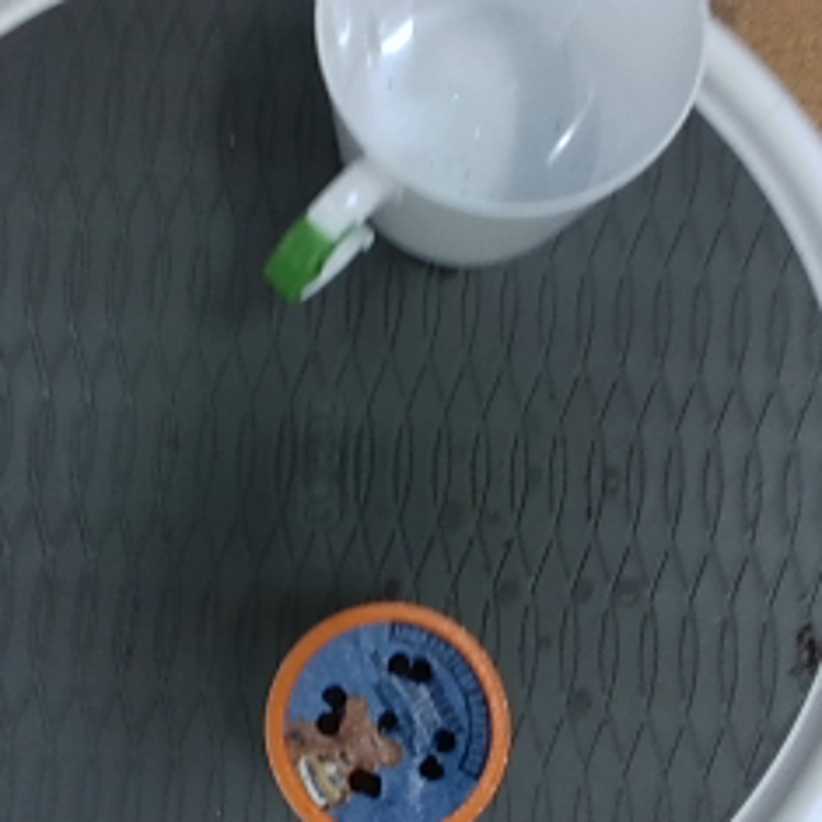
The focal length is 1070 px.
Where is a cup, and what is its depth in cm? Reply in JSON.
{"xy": [505, 124], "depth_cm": 26.7}
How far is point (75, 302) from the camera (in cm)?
26.8
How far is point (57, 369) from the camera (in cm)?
26.7
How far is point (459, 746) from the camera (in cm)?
22.4
